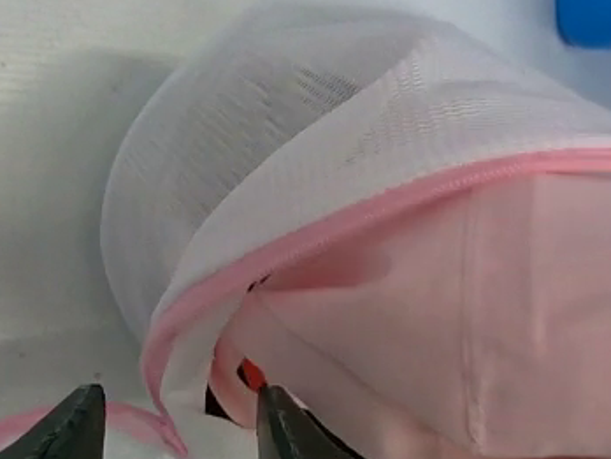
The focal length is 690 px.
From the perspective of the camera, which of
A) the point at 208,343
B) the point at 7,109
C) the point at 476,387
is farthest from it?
the point at 7,109

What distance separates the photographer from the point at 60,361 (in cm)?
24.7

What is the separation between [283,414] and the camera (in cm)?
12.0

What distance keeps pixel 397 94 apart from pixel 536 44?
36.8 centimetres

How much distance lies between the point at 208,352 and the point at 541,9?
41.3 centimetres

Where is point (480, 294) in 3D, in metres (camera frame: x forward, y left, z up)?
(0.133, -0.033, -0.013)

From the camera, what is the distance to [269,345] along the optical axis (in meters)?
0.16

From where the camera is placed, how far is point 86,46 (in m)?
0.25

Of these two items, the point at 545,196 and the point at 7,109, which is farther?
the point at 7,109

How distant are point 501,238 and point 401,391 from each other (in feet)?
0.12

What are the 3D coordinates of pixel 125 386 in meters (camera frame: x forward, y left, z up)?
(0.267, 0.073, -0.063)

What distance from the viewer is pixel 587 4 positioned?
0.48 metres

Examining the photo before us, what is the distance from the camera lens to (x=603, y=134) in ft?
0.46

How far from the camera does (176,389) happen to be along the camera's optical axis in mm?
164

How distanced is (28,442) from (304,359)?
0.07m

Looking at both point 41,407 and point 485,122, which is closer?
point 485,122

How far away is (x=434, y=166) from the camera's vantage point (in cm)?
13.3

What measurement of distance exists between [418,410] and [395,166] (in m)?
0.05

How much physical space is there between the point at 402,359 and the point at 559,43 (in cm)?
42.8

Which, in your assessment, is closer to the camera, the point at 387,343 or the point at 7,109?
the point at 387,343

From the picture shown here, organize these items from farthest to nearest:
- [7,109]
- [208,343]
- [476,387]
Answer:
[7,109], [208,343], [476,387]

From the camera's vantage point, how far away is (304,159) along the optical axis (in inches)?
5.84

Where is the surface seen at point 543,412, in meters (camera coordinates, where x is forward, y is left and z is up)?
(0.130, -0.044, -0.034)
